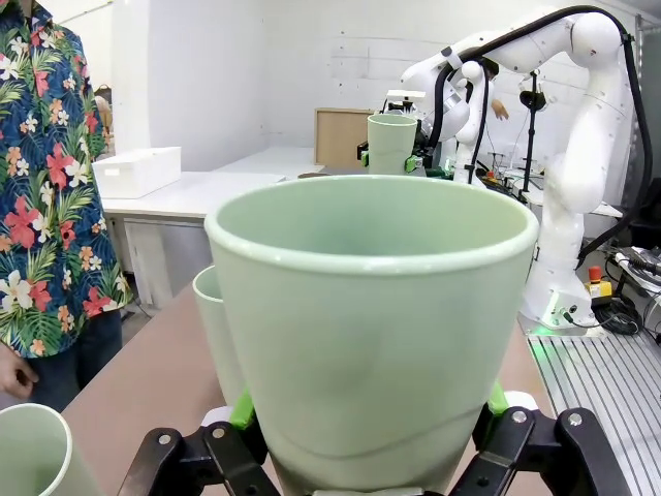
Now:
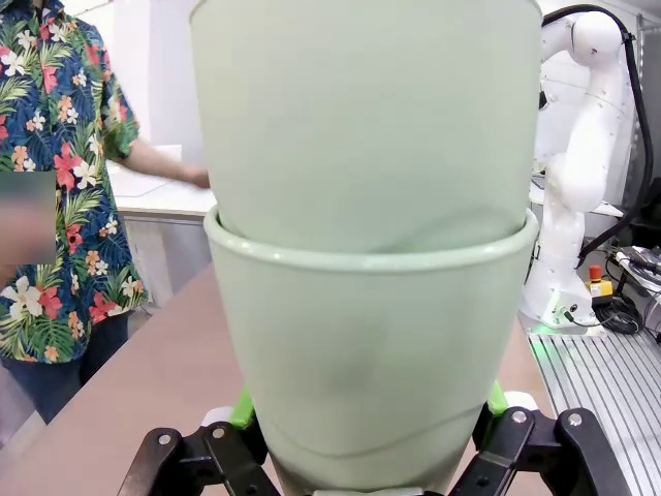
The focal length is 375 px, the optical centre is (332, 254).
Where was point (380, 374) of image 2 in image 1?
[377, 377]
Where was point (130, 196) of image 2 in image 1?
[131, 198]
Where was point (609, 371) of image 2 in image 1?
[609, 372]
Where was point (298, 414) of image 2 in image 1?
[297, 417]
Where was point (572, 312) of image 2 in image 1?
[572, 313]
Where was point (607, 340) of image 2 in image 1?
[607, 341]
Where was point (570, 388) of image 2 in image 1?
[570, 388]
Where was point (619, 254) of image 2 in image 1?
[618, 255]
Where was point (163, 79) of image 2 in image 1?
[163, 80]
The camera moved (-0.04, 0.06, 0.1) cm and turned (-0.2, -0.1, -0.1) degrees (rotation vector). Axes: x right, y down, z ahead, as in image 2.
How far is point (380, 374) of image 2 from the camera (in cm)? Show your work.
In image 1: (377, 377)
Lens distortion: small
Without the rotation = (377, 377) rotated by (0.2, 0.1, 0.1) degrees = (377, 376)
Disparity in x = 377 - 380 = -3 px, too small to triangulate
Estimated depth: about 7.1 cm
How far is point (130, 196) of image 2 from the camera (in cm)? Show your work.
In image 1: (131, 198)
Lens distortion: too large to triangulate
Estimated depth: about 129.0 cm
